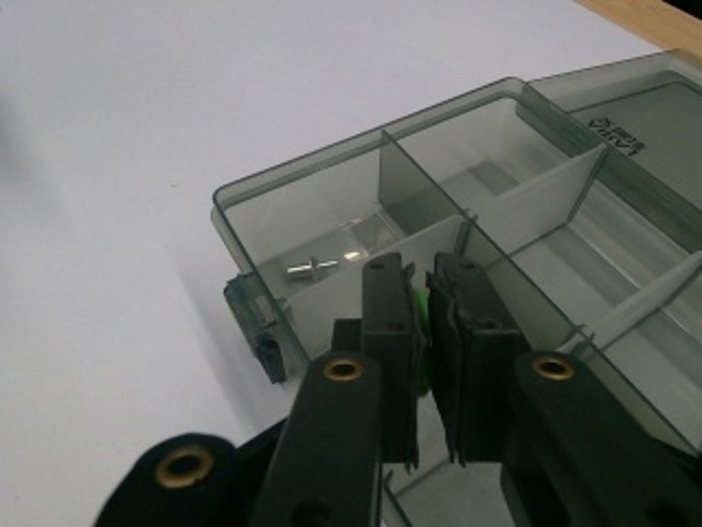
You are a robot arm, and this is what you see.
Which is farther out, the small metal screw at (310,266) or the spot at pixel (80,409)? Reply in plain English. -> That's the small metal screw at (310,266).
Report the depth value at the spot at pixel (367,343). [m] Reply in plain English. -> I'd estimate 0.076 m.
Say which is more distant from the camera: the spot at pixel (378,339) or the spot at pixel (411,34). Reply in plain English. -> That would be the spot at pixel (411,34).
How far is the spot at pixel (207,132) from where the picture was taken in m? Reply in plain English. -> That's 0.234 m.
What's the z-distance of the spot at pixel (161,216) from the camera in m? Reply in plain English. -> About 0.203 m.
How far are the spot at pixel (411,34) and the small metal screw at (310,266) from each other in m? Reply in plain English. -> About 0.183 m apart.
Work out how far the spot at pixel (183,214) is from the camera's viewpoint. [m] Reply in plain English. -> Roughly 0.203 m from the viewpoint.
